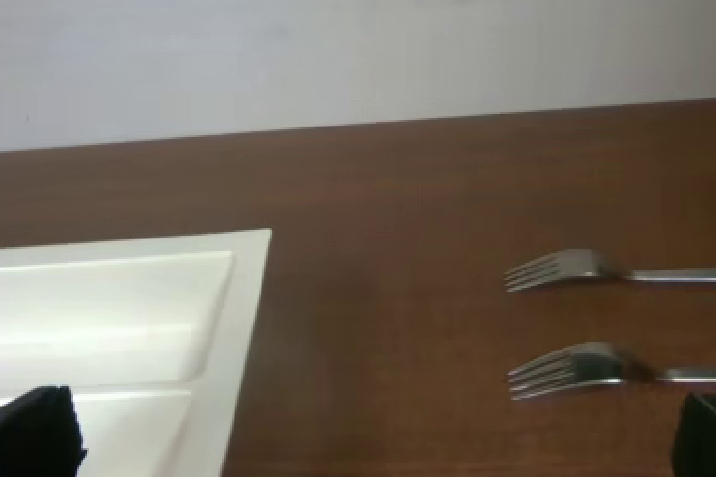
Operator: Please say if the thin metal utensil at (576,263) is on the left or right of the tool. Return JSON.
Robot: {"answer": "right"}
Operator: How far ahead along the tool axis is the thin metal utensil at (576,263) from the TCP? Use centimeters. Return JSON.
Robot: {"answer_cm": 27.0}
